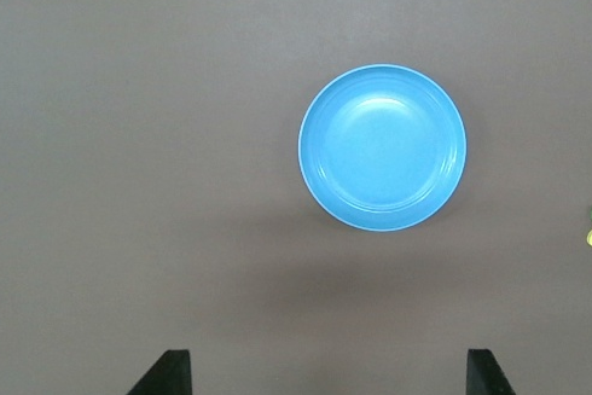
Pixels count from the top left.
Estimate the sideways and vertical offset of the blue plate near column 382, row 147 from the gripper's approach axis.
37 millimetres to the right and 69 millimetres up.
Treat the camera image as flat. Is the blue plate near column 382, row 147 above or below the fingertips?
Above.
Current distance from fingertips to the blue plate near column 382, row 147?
About 422 millimetres.
